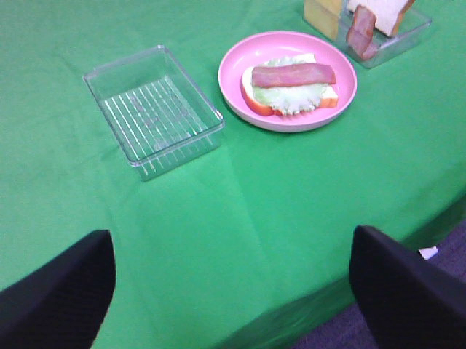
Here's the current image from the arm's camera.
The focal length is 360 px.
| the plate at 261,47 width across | 20.8 centimetres |
